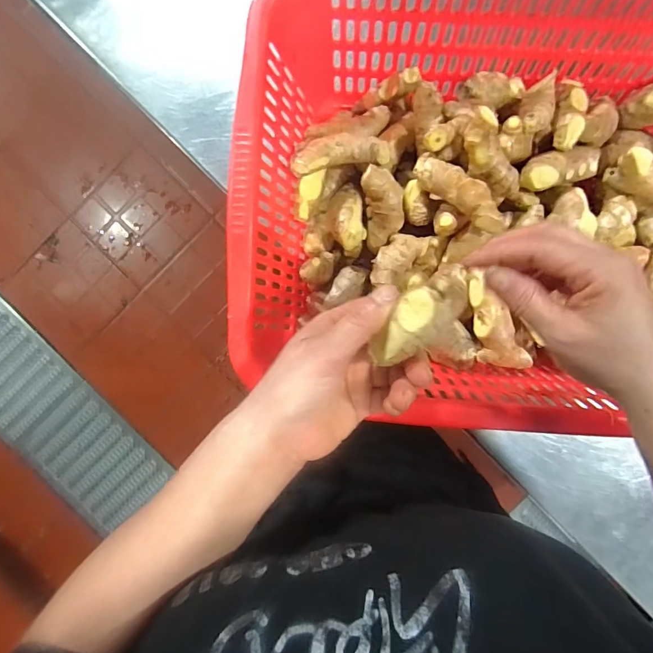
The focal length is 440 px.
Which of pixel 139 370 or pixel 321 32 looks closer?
pixel 321 32

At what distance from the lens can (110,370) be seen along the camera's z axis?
4.324ft

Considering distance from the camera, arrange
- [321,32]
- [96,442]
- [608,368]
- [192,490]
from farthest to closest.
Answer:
[96,442]
[321,32]
[192,490]
[608,368]

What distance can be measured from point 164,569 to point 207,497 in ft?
0.151

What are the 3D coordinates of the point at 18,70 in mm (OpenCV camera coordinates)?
(-925, -767, 1365)

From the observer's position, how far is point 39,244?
1.352 meters

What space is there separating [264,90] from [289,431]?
0.258 m

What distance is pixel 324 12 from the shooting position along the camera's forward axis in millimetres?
356

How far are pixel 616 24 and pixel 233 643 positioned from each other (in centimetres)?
49.4

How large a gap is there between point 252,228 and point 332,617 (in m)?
0.258

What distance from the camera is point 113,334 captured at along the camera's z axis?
1306mm

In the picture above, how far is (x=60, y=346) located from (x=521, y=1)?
54.97 inches

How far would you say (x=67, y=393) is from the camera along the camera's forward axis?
4.313ft

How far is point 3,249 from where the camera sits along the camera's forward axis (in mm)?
1349

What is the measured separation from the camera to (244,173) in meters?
0.327

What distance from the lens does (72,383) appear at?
1315 millimetres

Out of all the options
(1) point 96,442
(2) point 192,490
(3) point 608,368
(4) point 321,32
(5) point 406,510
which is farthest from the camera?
(1) point 96,442

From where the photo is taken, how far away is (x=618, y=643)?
0.194m

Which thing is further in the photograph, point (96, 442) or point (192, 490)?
point (96, 442)

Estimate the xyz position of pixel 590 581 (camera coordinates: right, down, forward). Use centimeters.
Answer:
(14.2, 13.7, 22.6)

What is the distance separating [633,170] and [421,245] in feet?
0.614

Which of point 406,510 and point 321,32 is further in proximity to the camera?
point 321,32

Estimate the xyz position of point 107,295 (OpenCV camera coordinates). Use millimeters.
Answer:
(-659, -91, 1329)
